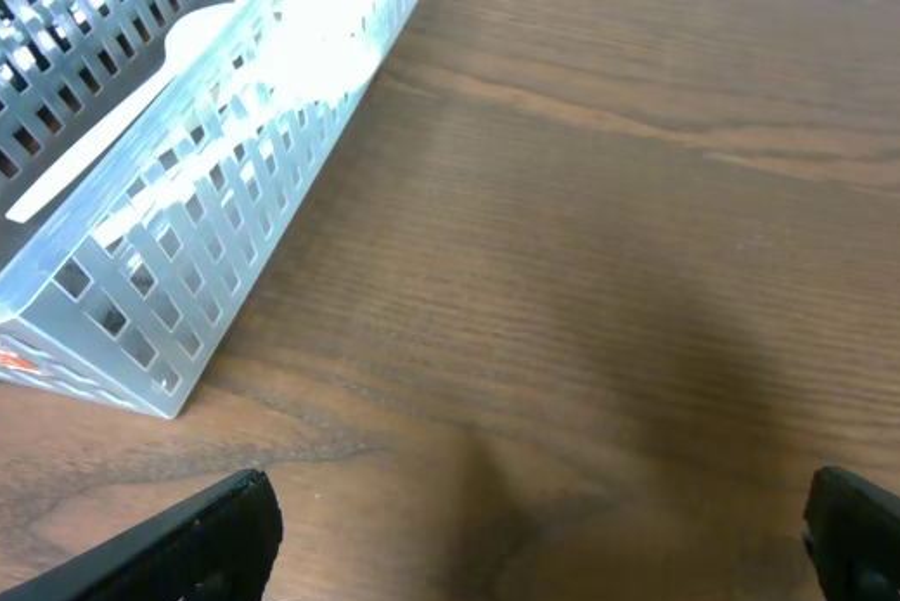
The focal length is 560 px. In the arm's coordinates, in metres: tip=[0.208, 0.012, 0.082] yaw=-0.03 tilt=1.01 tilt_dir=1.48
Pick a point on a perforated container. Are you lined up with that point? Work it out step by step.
Perforated container: pixel (118, 279)
Going straight down, the gripper lands at: (500, 590)
Error right in the picture ≈ -0.107 m
Error up in the picture ≈ 0.063 m
Picture right, in the arm's axes = (cos(yaw), sin(yaw)) = (cos(-0.03), sin(-0.03)) = (1.000, -0.030)
Picture up, in the arm's axes = (-sin(yaw), cos(yaw)) = (0.030, 1.000)
Move = error right · picture right + error up · picture up = -0.107 · (1.000, -0.030) + 0.063 · (0.030, 1.000) = (-0.105, 0.066) m
Target = tip + move = (0.208, 0.012) + (-0.105, 0.066) = (0.103, 0.078) m
Length of the move = √((-0.105)² + 0.066²) = 0.124 m
Lined up (within 0.02 m)? 0.124 ≥ 0.02, so no
